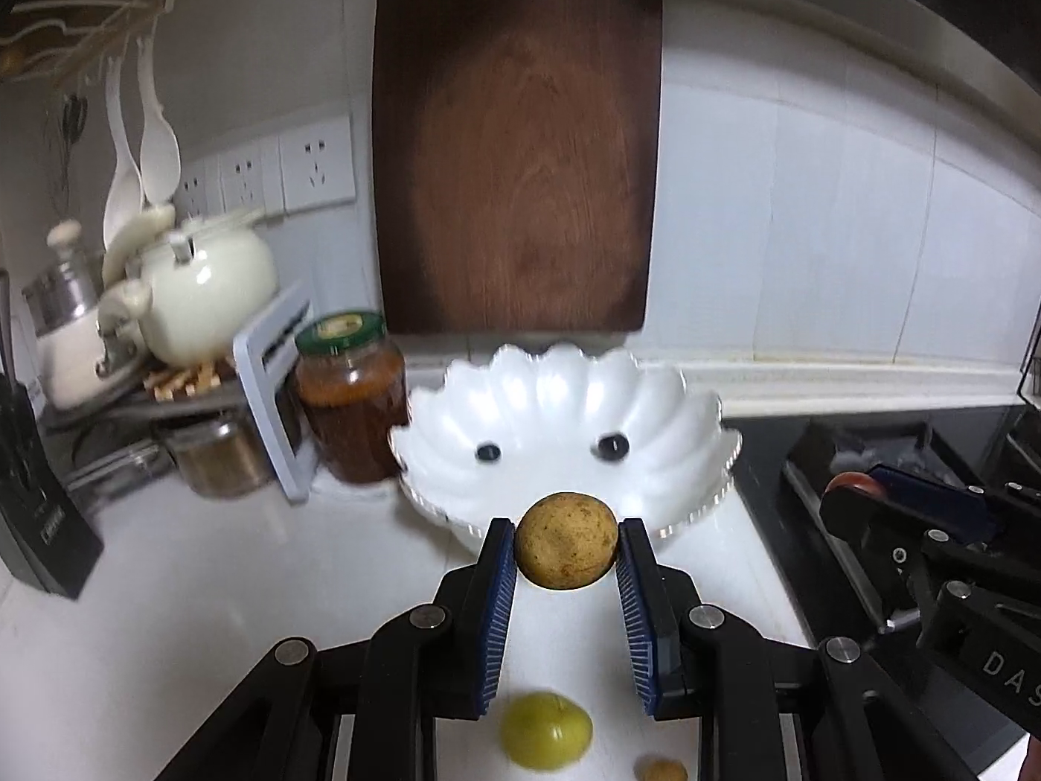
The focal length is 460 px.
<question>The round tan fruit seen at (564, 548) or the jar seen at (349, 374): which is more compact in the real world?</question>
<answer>the round tan fruit</answer>
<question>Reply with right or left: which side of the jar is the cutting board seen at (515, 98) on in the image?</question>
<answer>right</answer>
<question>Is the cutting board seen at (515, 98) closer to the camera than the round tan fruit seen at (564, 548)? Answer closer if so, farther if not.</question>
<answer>farther</answer>
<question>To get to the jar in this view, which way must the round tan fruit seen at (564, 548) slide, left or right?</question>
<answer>left</answer>
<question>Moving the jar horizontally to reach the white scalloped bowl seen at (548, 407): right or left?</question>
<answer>right</answer>
